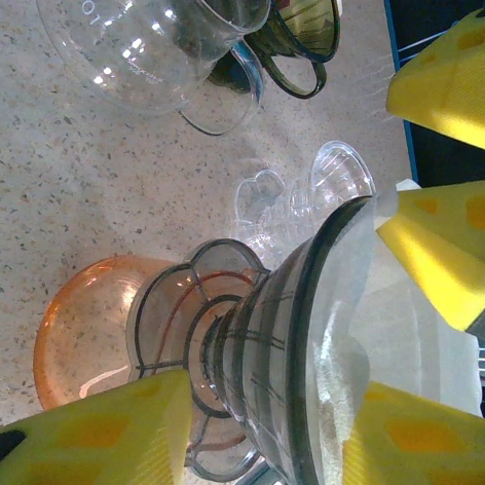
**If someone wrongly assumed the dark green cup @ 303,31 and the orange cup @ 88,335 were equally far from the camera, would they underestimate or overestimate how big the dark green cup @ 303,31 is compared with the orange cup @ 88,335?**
underestimate

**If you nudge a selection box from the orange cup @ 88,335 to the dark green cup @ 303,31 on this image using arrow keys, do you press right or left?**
right

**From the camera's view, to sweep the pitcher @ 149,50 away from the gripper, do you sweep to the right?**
no

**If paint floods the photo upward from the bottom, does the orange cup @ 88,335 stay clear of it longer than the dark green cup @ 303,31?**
no

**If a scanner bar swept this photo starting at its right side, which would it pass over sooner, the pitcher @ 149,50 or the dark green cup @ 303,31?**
the dark green cup

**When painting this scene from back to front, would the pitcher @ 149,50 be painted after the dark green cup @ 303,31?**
yes

